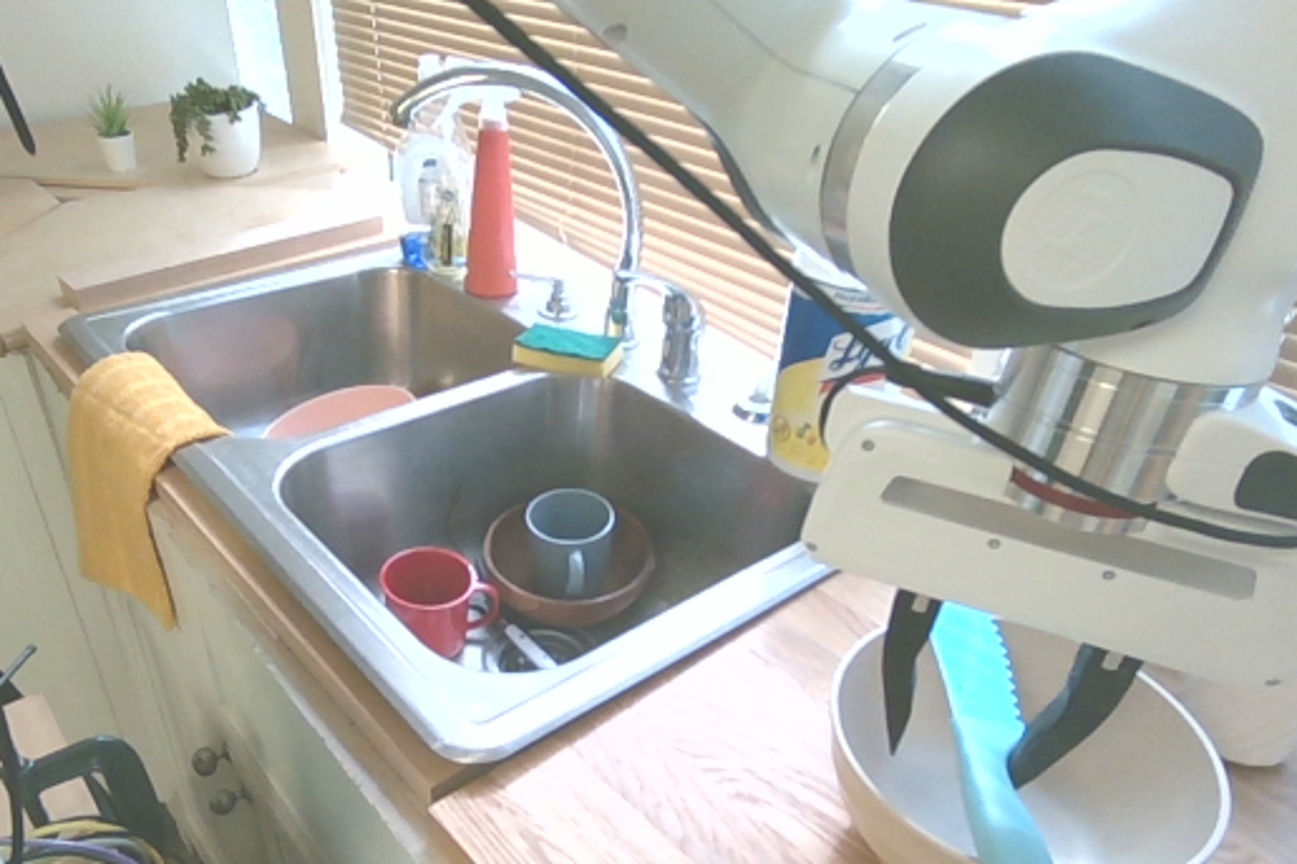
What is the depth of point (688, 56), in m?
0.353
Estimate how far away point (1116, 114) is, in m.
0.262
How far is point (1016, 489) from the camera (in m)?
0.394
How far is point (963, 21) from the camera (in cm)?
29.8
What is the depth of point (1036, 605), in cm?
41.2
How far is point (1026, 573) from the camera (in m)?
0.407
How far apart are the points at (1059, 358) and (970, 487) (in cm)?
6.8
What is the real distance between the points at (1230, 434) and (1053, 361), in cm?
6.0
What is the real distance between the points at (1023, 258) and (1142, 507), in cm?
14.2
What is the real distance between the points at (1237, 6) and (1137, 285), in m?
0.079
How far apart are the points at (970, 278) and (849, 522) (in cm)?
15.9
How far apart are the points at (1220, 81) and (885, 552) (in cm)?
20.6
